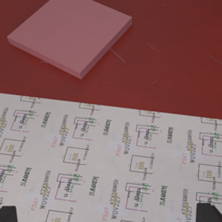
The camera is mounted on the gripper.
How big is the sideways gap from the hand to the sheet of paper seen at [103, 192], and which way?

left by 1.1 centimetres

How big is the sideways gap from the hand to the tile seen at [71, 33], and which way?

left by 5.0 centimetres

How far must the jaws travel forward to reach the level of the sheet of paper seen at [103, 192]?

about 10.7 centimetres

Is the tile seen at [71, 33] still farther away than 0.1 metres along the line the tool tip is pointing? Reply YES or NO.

YES

